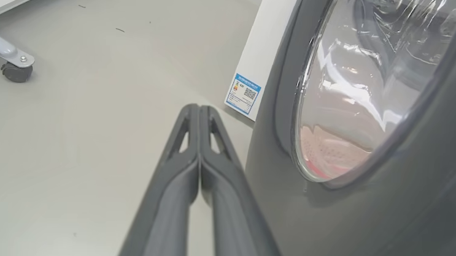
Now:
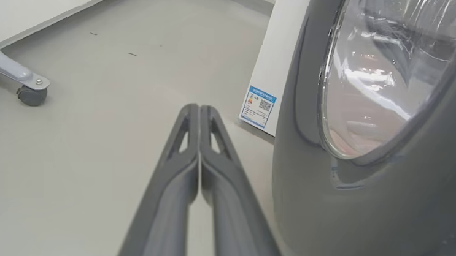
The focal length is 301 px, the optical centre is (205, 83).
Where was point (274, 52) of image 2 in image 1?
[261, 42]
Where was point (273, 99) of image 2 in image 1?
[257, 88]
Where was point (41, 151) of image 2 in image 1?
[24, 131]
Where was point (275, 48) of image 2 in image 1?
[262, 37]
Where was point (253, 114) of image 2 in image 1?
[237, 100]
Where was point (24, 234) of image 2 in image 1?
[7, 212]
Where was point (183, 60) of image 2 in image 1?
[173, 39]
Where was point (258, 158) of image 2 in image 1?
[239, 143]
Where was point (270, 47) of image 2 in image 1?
[257, 36]
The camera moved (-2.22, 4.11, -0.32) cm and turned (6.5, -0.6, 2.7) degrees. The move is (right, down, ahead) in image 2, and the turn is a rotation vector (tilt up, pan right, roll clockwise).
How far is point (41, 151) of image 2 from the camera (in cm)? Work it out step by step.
Same point in image 1: (24, 131)
Lens distortion: small
Corrected for the turn = (24, 131) rotated by (-6.5, 0.6, -2.7) degrees = (27, 175)
Shift in y = 175 - 151 = 24 px
Pixels from centre = 175 - 83 = 92 px
Depth = (focal length * move down - pixels from centre * move ahead) / shift = (301 * 4.11 - 92 * (-0.32)) / 24 = (1237.11 - (-29.44)) / 24 = 1266.55 / 24 = 52.8 cm
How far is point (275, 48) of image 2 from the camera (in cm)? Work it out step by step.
Same point in image 1: (262, 37)
Lens distortion: small
Corrected for the turn = (262, 37) rotated by (-6.5, 0.6, -2.7) degrees = (263, 69)
Shift in y = 69 - 48 = 21 px
Pixels from centre = 69 - 83 = -14 px
Depth = (focal length * move down - pixels from centre * move ahead) / shift = (301 * 4.11 - (-14) * (-0.32)) / 21 = (1237.11 - 4.48) / 21 = 1232.63 / 21 = 58.7 cm
